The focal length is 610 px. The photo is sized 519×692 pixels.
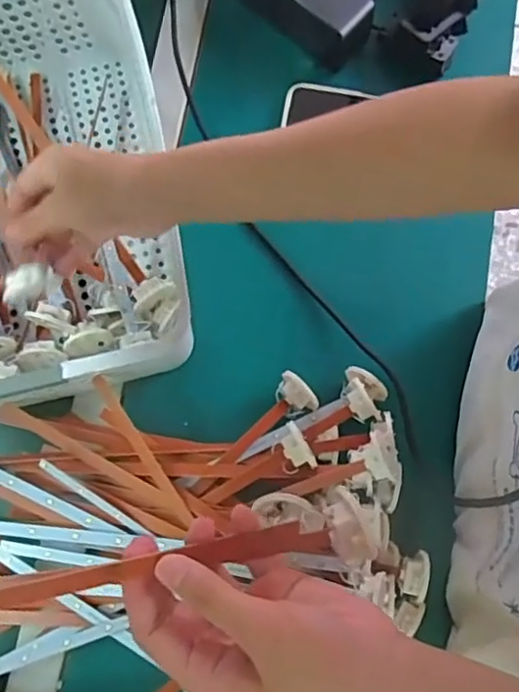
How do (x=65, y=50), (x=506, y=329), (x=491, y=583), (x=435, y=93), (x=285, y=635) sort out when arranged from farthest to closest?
1. (x=65, y=50)
2. (x=506, y=329)
3. (x=491, y=583)
4. (x=435, y=93)
5. (x=285, y=635)

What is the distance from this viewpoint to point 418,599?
0.45 meters

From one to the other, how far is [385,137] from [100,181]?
6.39 inches

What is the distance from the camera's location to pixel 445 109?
0.32 m

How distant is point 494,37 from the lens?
0.59m

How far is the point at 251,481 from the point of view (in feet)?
1.53

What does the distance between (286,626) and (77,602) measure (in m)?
0.29

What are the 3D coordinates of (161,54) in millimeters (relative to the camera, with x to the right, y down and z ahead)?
(-96, -287, 604)

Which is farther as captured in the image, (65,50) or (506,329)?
(65,50)

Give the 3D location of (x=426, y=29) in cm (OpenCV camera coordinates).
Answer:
(15.1, -28.4, 54.4)

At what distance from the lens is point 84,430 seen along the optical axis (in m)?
0.50

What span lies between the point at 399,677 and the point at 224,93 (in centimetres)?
56.6

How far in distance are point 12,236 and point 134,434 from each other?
173 mm

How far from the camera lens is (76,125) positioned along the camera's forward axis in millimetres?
576

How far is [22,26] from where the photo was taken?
1.772 feet

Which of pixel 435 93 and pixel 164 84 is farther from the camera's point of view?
pixel 164 84

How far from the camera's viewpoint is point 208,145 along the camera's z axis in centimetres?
34.6

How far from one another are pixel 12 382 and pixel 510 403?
32.4 cm

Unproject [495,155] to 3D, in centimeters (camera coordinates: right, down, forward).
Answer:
(12.2, -9.8, 30.9)

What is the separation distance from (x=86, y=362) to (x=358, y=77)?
1.241ft

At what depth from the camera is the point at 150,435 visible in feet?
1.63

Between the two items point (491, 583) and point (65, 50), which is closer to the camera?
point (491, 583)

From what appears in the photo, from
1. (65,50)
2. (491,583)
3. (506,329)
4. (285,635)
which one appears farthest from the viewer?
(65,50)
